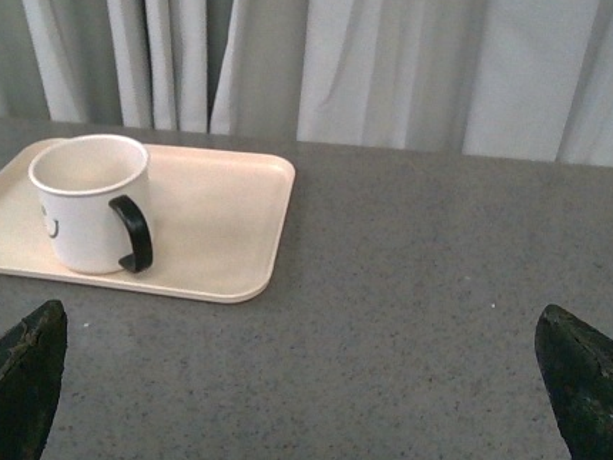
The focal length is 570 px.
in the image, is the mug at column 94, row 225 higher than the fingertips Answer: Yes.
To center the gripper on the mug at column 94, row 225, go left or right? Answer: Going by the photo, left.
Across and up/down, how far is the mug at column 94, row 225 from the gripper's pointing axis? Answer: Shift 0.134 m to the left and 0.174 m down.
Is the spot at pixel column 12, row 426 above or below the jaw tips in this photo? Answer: In the photo, the spot at pixel column 12, row 426 is below the jaw tips.
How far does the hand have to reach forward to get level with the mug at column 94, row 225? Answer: 0.294 m ahead.
